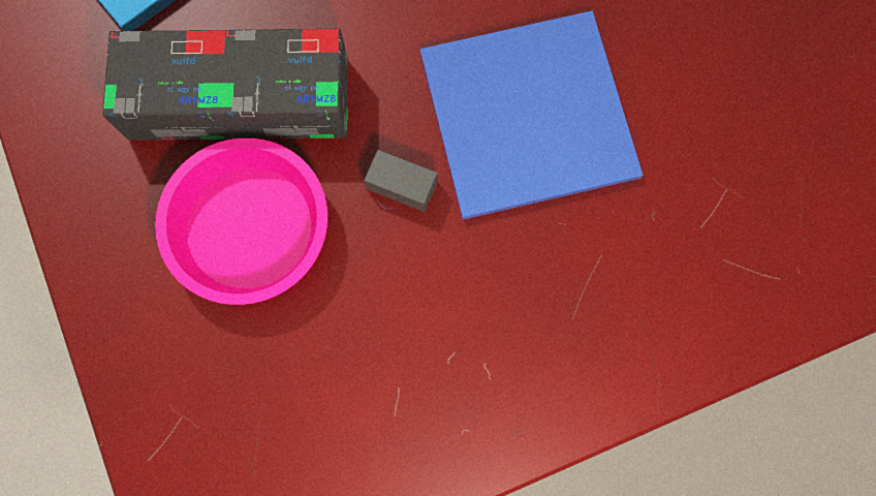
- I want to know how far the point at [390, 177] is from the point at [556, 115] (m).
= 0.088
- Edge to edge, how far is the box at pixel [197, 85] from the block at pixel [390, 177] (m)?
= 0.019
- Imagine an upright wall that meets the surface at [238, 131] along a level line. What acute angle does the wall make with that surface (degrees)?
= 0
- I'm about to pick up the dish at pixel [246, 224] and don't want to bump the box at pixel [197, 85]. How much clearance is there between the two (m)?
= 0.006
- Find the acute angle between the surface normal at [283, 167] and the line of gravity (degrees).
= 70
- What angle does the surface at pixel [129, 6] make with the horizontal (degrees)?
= 0
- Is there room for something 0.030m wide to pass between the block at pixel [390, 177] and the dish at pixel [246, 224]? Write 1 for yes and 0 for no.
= 0
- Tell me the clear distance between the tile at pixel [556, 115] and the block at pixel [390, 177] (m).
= 0.007
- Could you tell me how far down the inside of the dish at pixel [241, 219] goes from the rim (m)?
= 0.015
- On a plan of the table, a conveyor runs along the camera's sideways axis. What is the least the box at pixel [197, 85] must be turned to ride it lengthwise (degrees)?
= 1
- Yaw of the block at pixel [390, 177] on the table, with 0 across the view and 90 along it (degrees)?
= 22
